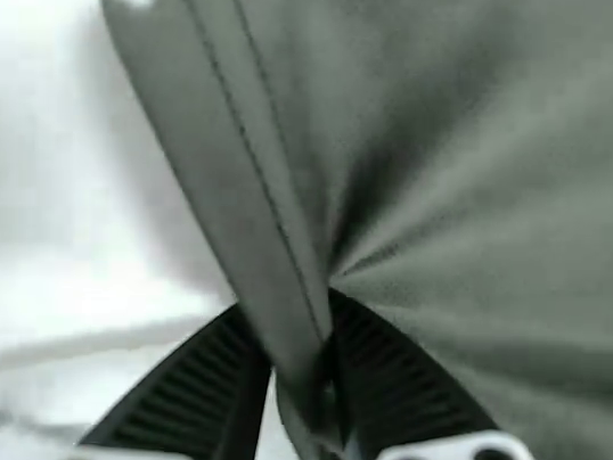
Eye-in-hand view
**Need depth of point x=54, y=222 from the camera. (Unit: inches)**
I'd estimate 4.5 inches.

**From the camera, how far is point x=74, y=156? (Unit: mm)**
It's about 107 millimeters away.

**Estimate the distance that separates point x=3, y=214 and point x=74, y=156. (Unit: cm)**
Roughly 2.3 centimeters in a straight line.

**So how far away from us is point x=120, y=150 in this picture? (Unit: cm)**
Close to 10.6 centimeters.

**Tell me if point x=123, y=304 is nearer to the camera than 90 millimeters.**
No

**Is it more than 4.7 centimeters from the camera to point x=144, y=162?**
Yes

